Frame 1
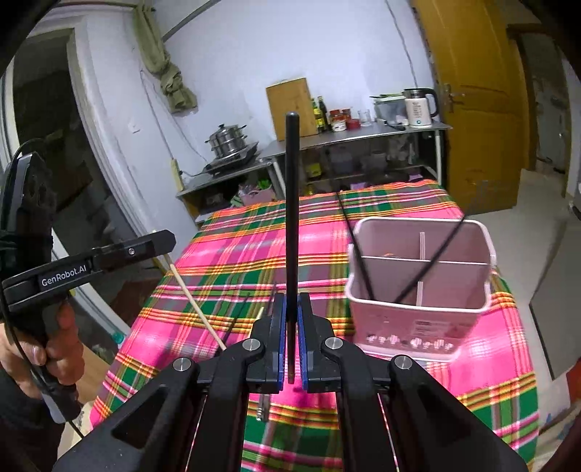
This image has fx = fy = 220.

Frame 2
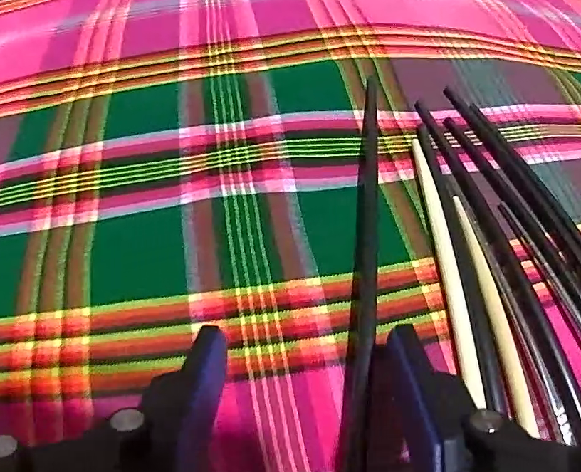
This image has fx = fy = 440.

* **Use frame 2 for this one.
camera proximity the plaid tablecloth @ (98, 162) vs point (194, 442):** point (194, 442)
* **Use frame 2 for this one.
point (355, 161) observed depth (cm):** 17.6
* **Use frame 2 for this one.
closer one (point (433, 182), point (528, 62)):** point (433, 182)
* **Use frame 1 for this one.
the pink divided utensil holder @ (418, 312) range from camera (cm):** 16.9
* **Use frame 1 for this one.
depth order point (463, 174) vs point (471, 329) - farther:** point (463, 174)
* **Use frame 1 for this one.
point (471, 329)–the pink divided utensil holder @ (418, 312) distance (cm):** 6.9
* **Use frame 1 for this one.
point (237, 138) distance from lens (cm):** 134.7
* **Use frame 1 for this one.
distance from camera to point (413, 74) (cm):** 107.4
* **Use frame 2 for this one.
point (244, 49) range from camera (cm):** 21.2
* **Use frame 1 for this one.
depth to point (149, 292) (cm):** 170.6
